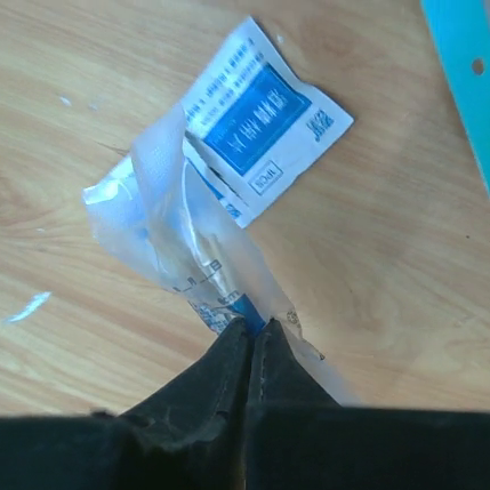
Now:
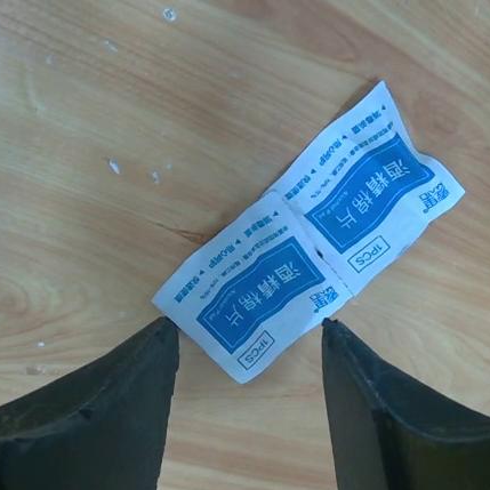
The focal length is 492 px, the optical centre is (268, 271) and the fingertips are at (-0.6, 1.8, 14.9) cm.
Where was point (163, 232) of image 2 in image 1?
[105, 150]
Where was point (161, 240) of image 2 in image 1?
[105, 156]
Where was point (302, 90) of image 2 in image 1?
[194, 29]
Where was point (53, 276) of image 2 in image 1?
[39, 181]
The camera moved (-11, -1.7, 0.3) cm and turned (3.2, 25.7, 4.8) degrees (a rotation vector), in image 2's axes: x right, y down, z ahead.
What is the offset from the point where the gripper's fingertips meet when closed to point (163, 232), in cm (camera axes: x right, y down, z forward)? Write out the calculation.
In image 1: (105, 150)
Lens distortion: small
Corrected for the turn = (105, 150) rotated by (-3.2, -25.7, -4.8) degrees = (-215, 175)
Shift in x = -215 - 163 = -378 px
Pixels from centre = -215 - 268 = -483 px
Depth = (focal length · move right - pixels from centre · move ahead) / shift = (492 · (-11) - (-483) · 0.3) / (-378) = (-5412 - (-144.9)) / (-378) = -5267.1 / (-378) = 13.9 cm
Right of the camera = (x - centre x) · depth / focal length = (163 - 268) · 13.9 / 492 = -3.0 cm
Down from the camera = (y - centre y) · depth / focal length = (232 - 271) · 13.9 / 492 = -1.1 cm
Offset = (right, down, depth) - fingertips = (-3.0, -1.1, 13.9) - (-0.6, 1.8, 14.9) = (-2.4, -2.9, -1.0) cm
Between the fingers? no
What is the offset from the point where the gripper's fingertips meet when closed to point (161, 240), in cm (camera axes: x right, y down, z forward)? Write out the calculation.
In image 1: (105, 156)
Lens distortion: small
Corrected for the turn = (105, 156) rotated by (-3.2, -25.7, -4.8) degrees = (-215, 182)
Shift in x = -215 - 161 = -376 px
Pixels from centre = -215 - 268 = -483 px
Depth = (focal length · move right - pixels from centre · move ahead) / shift = (492 · (-11) - (-483) · 0.3) / (-376) = (-5412 - (-144.9)) / (-376) = -5267.1 / (-376) = 14.0 cm
Right of the camera = (x - centre x) · depth / focal length = (161 - 268) · 14.0 / 492 = -3.0 cm
Down from the camera = (y - centre y) · depth / focal length = (240 - 271) · 14.0 / 492 = -0.9 cm
Offset = (right, down, depth) - fingertips = (-3.0, -0.9, 14.0) - (-0.6, 1.8, 14.9) = (-2.4, -2.7, -0.9) cm
Between the fingers? no
